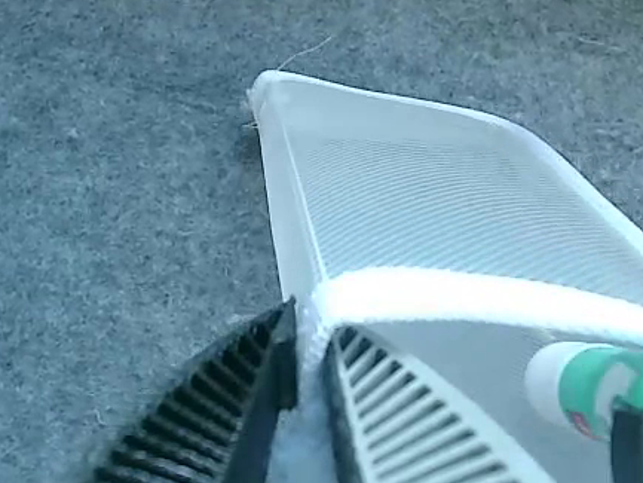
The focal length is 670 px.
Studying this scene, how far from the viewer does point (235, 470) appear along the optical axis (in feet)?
0.323

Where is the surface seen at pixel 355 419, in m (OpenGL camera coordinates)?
(0.005, -0.027, -0.104)

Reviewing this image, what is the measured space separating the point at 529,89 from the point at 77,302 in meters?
0.229

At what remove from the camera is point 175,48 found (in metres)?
0.321

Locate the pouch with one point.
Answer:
[438, 176]

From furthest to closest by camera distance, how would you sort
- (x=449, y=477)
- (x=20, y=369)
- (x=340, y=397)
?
1. (x=20, y=369)
2. (x=340, y=397)
3. (x=449, y=477)

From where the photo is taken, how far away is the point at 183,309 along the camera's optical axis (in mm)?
300

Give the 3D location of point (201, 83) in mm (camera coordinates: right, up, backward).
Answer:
(-57, 75, -318)

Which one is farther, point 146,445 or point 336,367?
point 336,367

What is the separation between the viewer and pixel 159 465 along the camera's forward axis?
0.093m

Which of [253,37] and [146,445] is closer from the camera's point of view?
[146,445]

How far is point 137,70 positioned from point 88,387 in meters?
0.148

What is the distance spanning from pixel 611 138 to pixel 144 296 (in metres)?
0.225

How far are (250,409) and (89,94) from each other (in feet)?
0.822

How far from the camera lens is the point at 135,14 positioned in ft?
1.066

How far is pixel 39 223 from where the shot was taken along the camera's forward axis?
12.11 inches

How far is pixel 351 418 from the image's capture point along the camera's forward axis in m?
0.104

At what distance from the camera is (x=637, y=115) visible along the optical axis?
0.312 m
